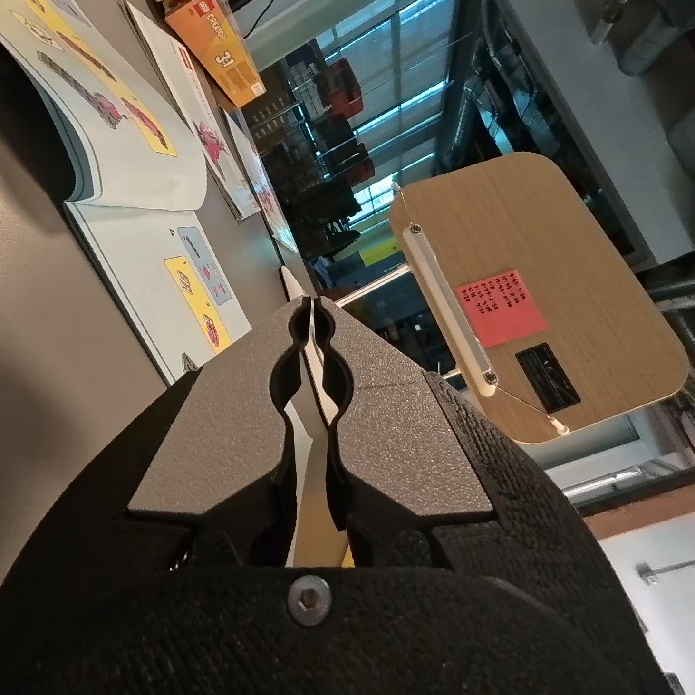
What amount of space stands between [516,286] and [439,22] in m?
5.262

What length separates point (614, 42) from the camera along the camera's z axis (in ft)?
8.541

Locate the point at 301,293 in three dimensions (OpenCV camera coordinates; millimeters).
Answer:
(-65, -73, 502)

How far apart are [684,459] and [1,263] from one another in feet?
16.357

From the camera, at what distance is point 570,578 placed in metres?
0.060

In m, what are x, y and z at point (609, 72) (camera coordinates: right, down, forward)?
(1.687, -1.805, 2.607)

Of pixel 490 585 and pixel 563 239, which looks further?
pixel 563 239

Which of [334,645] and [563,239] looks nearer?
[334,645]

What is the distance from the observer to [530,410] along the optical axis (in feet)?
1.387

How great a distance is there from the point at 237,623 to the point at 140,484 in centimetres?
3.2

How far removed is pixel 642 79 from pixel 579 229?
3065mm

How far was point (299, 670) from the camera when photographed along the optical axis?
0.148ft

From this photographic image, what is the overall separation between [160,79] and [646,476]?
5121mm

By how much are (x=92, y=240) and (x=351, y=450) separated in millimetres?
141

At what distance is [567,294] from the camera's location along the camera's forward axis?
1.525 feet

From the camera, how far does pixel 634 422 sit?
12.388ft

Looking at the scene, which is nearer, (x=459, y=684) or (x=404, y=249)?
(x=459, y=684)

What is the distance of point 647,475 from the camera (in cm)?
412.5

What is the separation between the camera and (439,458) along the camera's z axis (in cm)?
7.7

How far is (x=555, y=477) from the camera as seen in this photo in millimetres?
3864

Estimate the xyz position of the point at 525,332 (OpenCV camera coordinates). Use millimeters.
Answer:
(195, -19, 449)
